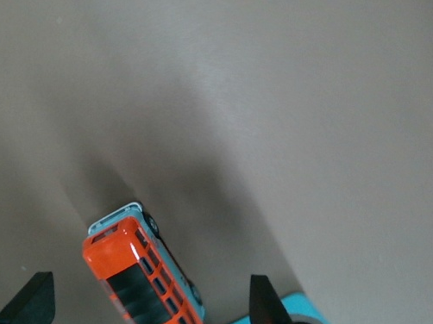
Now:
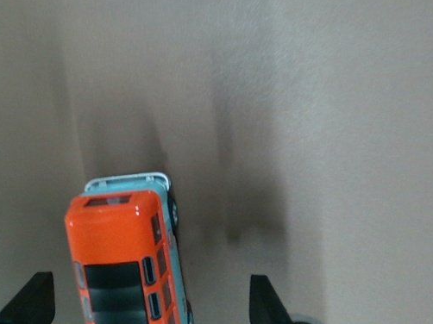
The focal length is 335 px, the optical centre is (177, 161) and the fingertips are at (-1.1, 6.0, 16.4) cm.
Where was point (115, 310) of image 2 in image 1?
[136, 299]
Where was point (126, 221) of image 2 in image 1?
[120, 241]
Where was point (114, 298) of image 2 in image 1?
[132, 291]
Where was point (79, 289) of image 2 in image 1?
[109, 295]
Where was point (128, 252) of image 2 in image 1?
[129, 259]
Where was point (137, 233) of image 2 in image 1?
[130, 245]
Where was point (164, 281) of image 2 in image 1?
[160, 269]
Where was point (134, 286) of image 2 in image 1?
[141, 278]
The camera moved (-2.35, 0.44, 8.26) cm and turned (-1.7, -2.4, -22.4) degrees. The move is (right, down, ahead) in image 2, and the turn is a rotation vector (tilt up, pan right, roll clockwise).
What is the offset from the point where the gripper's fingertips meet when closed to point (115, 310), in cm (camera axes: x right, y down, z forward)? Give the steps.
In image 1: (136, 299)
Lens distortion: small
Corrected for the turn = (136, 299) rotated by (1.7, 2.4, 22.4) degrees = (104, 264)
Shift in y = 264 - 310 = -46 px
Pixels from centre = 264 - 161 = 103 px
Depth = (focal length * move down - pixels from centre * move ahead) / shift = (335 * 0.44 - 103 * 8.26) / (-46) = (147.4 - 850.78) / (-46) = -703.38 / (-46) = 15.3 cm
Right of the camera = (x - centre x) * depth / focal length = (115 - 177) * 15.3 / 335 = -2.8 cm
Down from the camera = (y - centre y) * depth / focal length = (310 - 161) * 15.3 / 335 = 6.8 cm
From the fingertips = (right, down, depth) - fingertips = (-2.8, 6.8, 15.3) - (-1.1, 6.0, 16.4) = (-1.7, 0.8, -1.1) cm
If I closed now, would that point be between the fingertips? yes
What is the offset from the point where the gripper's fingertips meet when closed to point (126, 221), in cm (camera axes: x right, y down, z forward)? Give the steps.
In image 1: (120, 241)
Lens distortion: small
Corrected for the turn = (120, 241) rotated by (1.7, 2.4, 22.4) degrees = (110, 206)
Shift in x = 110 - 126 = -16 px
Pixels from centre = 110 - 177 = -67 px
Depth = (focal length * move right - pixels from centre * move ahead) / shift = (335 * (-2.35) - (-67) * 8.26) / (-16) = (-787.25 - (-553.42)) / (-16) = -233.83 / (-16) = 14.6 cm
Right of the camera = (x - centre x) * depth / focal length = (126 - 177) * 14.6 / 335 = -2.2 cm
Down from the camera = (y - centre y) * depth / focal length = (221 - 161) * 14.6 / 335 = 2.6 cm
From the fingertips = (right, down, depth) - fingertips = (-2.2, 2.6, 14.6) - (-1.1, 6.0, 16.4) = (-1.1, -3.4, -1.8) cm
If I closed now, would that point be between the fingertips? no
